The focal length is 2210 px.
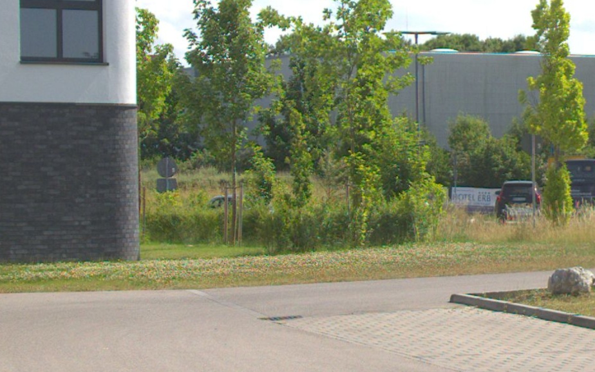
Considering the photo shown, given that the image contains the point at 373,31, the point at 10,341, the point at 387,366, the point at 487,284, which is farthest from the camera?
the point at 373,31

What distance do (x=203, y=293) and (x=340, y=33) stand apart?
46.4ft

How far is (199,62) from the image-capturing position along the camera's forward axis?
5001cm

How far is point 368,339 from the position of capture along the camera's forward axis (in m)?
22.4

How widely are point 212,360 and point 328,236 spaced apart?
72.4 ft

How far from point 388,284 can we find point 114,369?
42.4ft

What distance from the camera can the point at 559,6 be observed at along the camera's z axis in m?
54.0

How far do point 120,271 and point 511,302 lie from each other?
9.25m

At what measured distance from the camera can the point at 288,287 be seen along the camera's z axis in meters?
30.9

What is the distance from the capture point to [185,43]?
56391mm

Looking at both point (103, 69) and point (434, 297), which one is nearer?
point (434, 297)

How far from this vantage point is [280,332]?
23.2m

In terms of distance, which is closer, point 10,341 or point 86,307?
point 10,341

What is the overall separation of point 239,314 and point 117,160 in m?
13.9

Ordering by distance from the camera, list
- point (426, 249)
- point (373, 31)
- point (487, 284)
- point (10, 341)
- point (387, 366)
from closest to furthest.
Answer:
point (387, 366) → point (10, 341) → point (487, 284) → point (426, 249) → point (373, 31)

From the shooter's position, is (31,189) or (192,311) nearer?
(192,311)

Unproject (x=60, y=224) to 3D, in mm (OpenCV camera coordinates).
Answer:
(-4223, 688, 39506)

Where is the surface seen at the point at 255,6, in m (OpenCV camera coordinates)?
(-0.95, -4.01, 49.73)

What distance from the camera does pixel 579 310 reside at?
83.0 feet

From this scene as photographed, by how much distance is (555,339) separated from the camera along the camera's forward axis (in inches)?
855

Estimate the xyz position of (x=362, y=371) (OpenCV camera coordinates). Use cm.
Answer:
(54, 152, 1830)

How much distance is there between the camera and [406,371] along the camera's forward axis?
18373mm

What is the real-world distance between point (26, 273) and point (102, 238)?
521cm
